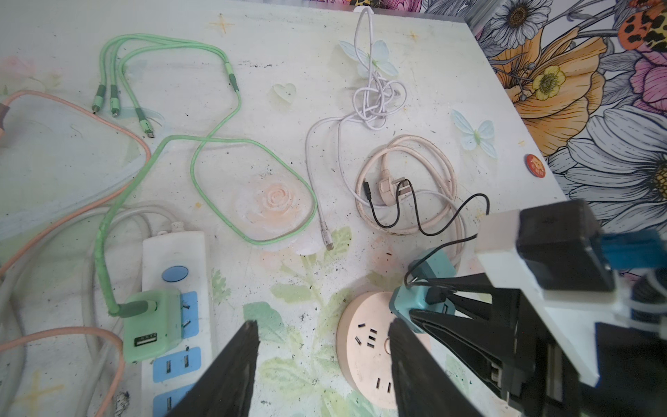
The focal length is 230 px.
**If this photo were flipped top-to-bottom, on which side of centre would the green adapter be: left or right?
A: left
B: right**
A

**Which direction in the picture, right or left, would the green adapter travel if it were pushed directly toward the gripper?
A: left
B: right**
B

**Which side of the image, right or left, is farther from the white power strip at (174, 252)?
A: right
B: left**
A

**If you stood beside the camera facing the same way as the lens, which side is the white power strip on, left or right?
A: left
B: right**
A

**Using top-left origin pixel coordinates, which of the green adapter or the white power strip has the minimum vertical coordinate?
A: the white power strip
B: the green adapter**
A

